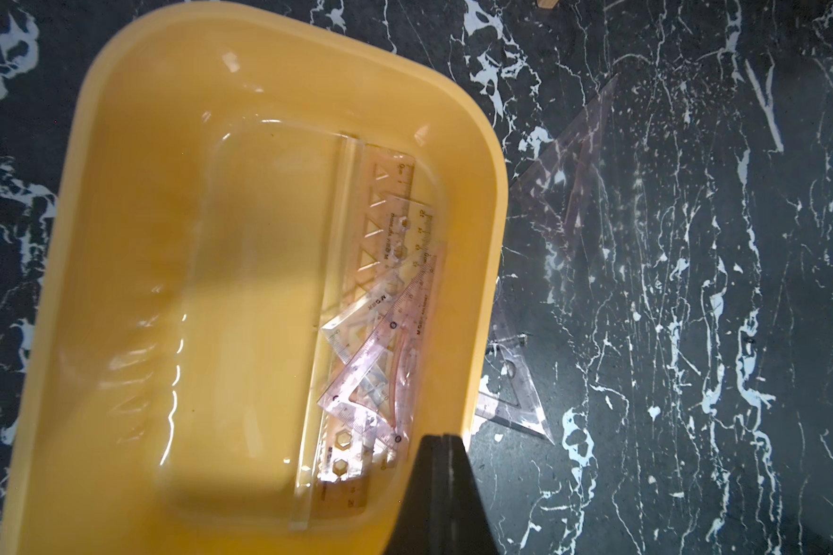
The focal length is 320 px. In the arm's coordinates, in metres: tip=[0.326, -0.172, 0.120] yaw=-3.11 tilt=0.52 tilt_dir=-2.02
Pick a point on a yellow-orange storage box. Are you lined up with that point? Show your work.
Yellow-orange storage box: at (122, 74)
Spot straight below the gripper: (400, 361)
Offset right in the image ~ -0.105 m
Offset up in the image ~ 0.118 m
Image right, in the arm's axes = (cos(yaw), sin(yaw)) = (cos(-3.11), sin(-3.11)) = (-1.000, -0.032)
Image up, in the arm's axes = (-sin(yaw), cos(yaw)) = (0.032, -1.000)
Move = offset right * image right + offset up * image up = -0.105 * (-1.000, -0.032) + 0.118 * (0.032, -1.000) = (0.109, -0.115) m
Goal = tip + move = (0.326, -0.172) + (0.109, -0.115) = (0.435, -0.287) m
Length of the move = sqrt(0.109**2 + (-0.115)**2) = 0.158 m
Lined up (within 0.02 m)? 0.158 >= 0.02, so no
